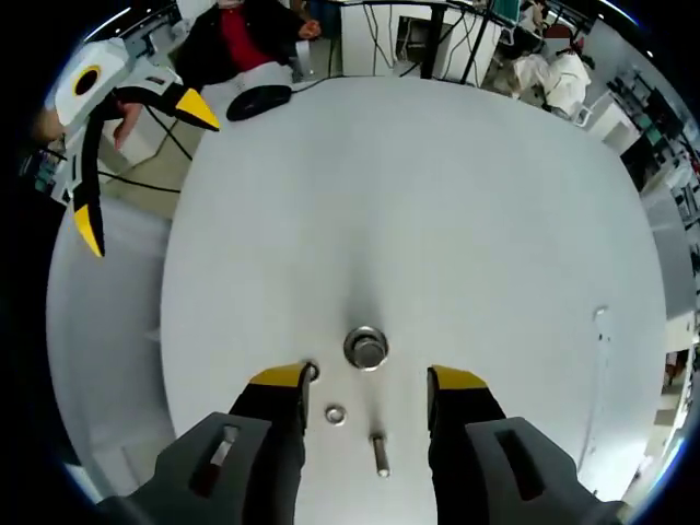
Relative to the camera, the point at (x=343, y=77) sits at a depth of 11.9in.
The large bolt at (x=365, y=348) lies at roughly 5.2in from the camera.
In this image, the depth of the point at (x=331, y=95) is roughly 11.2in.
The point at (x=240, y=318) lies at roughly 7.8in from the camera.
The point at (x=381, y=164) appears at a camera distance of 9.6in.
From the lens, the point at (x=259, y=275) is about 8.3in away.
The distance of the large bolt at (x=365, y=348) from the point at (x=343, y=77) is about 16.3in.
